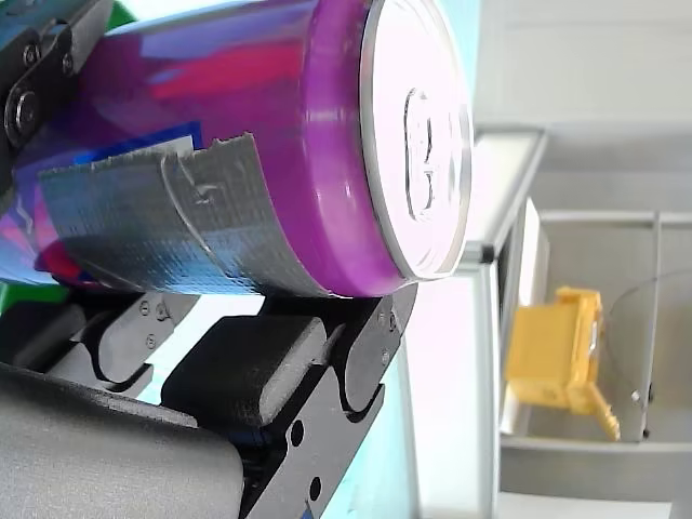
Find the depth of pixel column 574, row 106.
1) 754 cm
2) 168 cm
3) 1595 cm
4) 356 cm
2
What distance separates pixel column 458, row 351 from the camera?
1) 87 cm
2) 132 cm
2
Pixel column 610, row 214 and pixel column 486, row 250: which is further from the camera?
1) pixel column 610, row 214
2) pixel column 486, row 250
1
